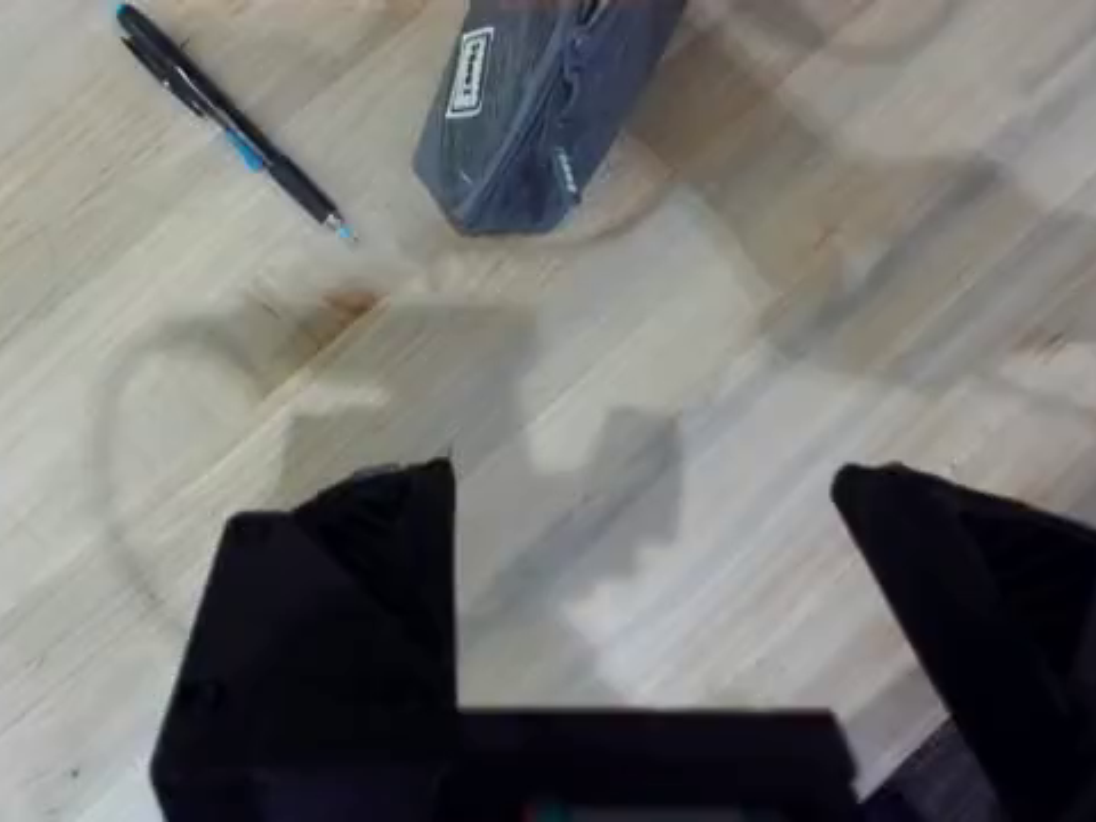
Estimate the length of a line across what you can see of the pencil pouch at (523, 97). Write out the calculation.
Actual span ~ 7.8 cm
Opposite edges: (448, 68), (614, 133)
Apparent span = sqrt((614 - 448)**2 + (133 - 68)**2) = 178 px
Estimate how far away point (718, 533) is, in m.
0.421
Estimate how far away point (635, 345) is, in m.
0.413
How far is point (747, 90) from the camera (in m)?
0.418
